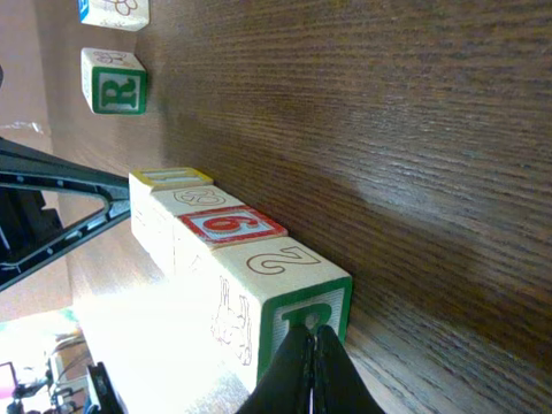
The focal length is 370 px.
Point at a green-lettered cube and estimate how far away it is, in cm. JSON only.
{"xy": [114, 74], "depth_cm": 21.8}
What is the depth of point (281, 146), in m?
0.127
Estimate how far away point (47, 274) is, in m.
0.792
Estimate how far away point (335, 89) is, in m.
0.104
